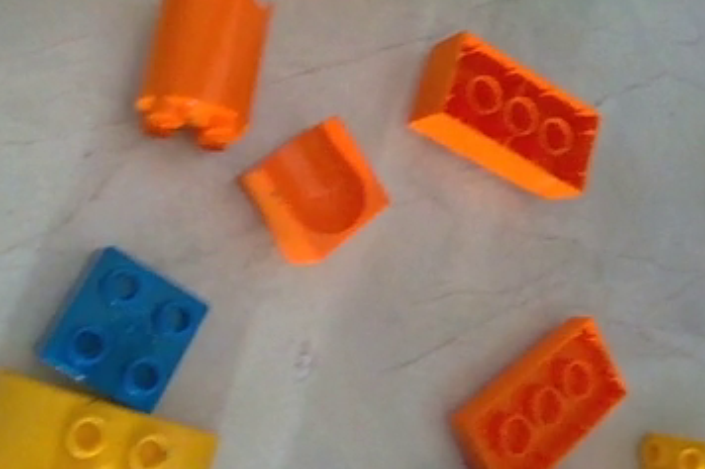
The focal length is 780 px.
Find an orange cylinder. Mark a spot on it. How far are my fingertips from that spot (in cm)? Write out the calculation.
Where the fingertips would meet: at (320, 441), depth ≈ 9.3 cm
Orange cylinder: at (202, 56), depth ≈ 20.5 cm
Forward = object depth - fingertip depth = 20.5 - 9.3 = 11.2 cm
Right of the fingertips ≈ -3.0 cm
Down from the fingertips ≈ -5.9 cm
Straight-line distance = √(forward² + right² + down²) = √(11.2² + (-3.0)² + (-5.9)²) = 13.0 cm
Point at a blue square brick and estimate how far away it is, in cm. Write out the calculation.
Location: (123, 329)
Edge pixels: (88, 389), (156, 273)
Size in pixels = √((156 - 88)² + (389 - 273)²) = 134 px
Actual size ≈ 3.2 cm
Distance = focal length × actual size / size in pixels = 780 × 3.2 / 134 = 18.6 cm
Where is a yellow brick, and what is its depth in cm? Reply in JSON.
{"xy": [82, 462], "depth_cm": 18.4}
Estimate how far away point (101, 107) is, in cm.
22.1
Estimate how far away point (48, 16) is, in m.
0.218
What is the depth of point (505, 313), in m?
0.271
